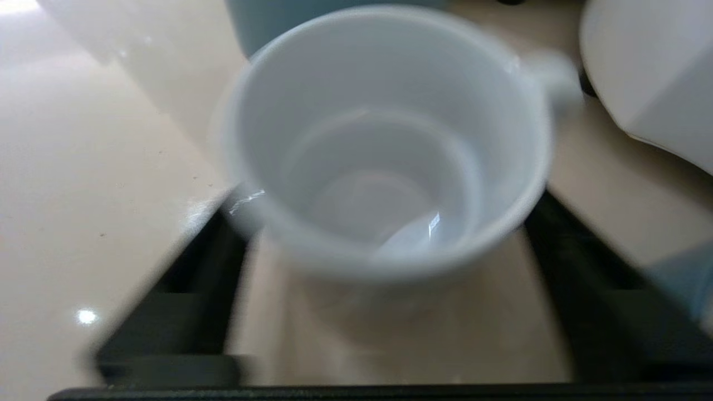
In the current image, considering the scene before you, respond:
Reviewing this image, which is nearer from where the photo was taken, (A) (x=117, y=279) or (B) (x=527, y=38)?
(A) (x=117, y=279)

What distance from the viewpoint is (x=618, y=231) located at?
0.152 meters

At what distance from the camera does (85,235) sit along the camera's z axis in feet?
0.520

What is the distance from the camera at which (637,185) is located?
16.2cm

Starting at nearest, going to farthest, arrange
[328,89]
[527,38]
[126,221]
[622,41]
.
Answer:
[328,89], [622,41], [126,221], [527,38]

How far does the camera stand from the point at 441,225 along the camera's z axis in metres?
0.130

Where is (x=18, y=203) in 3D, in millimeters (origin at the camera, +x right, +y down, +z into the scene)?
(-159, 1, 167)

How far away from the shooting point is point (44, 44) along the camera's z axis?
22.2cm

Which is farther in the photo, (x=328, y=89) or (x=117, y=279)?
(x=117, y=279)

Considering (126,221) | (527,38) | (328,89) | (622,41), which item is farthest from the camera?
(527,38)

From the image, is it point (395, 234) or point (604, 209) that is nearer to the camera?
point (395, 234)

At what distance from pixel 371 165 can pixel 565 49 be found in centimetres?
14.9

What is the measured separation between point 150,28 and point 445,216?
0.727 ft

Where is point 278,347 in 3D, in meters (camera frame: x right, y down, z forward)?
(-0.030, 0.055, 0.134)

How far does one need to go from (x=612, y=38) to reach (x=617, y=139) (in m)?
0.053

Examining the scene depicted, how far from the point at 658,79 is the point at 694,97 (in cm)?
1.2

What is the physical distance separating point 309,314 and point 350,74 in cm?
8.9

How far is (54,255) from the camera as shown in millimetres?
155

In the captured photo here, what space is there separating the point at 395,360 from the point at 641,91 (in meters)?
0.136

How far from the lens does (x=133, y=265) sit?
15.1 centimetres

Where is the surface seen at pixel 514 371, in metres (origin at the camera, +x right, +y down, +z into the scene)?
(0.056, 0.061, 0.128)

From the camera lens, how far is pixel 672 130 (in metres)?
0.133

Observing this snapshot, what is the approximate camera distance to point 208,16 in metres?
0.231
